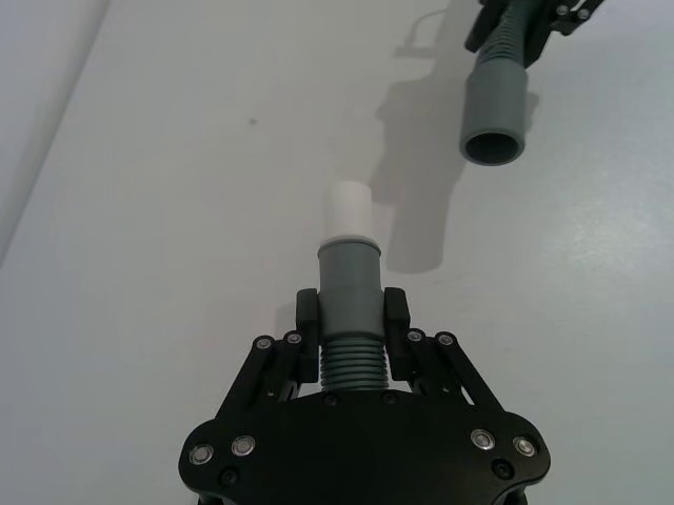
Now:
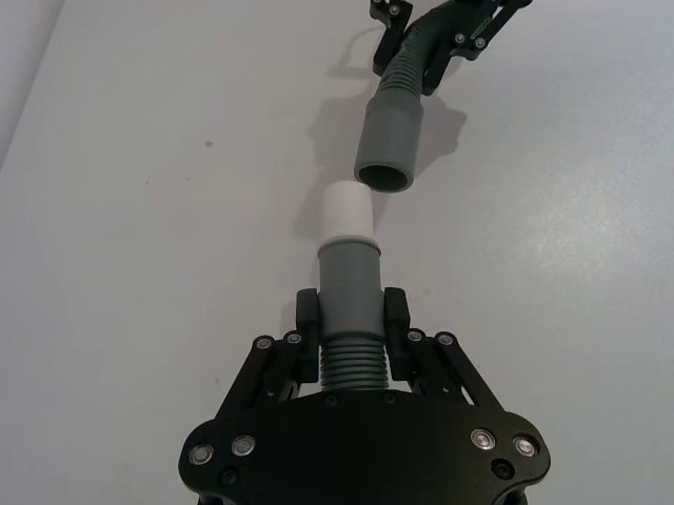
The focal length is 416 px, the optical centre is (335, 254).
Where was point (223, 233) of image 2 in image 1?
[270, 205]
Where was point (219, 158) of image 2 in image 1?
[270, 134]
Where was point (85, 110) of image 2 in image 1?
[145, 81]
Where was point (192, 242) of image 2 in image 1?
[239, 212]
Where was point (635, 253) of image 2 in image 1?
out of view
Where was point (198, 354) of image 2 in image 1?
[239, 317]
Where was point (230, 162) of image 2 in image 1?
[280, 138]
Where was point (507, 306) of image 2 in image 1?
[545, 297]
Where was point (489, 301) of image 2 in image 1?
[527, 290]
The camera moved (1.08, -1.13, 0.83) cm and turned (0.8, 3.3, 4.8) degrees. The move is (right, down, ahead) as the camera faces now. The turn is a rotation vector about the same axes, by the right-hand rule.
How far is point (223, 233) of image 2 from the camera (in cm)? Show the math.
In image 1: (270, 205)
Lens distortion: small
Corrected for the turn = (270, 205) rotated by (-0.8, -3.3, -4.8) degrees = (242, 217)
Shift in x = 242 - 223 = 19 px
Pixels from centre = 242 - 335 = -93 px
Depth = (focal length × move right - pixels from centre × move ahead) / shift = (416 × 1.08 - (-93) × 0.83) / 19 = (449.28 - (-77.19)) / 19 = 526.47 / 19 = 27.7 cm
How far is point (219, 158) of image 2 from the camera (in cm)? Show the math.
In image 1: (270, 134)
Lens distortion: small
Corrected for the turn = (270, 134) rotated by (-0.8, -3.3, -4.8) degrees = (236, 146)
Shift in x = 236 - 219 = 17 px
Pixels from centre = 236 - 335 = -99 px
Depth = (focal length × move right - pixels from centre × move ahead) / shift = (416 × 1.08 - (-99) × 0.83) / 17 = (449.28 - (-82.17)) / 17 = 531.45 / 17 = 31.3 cm
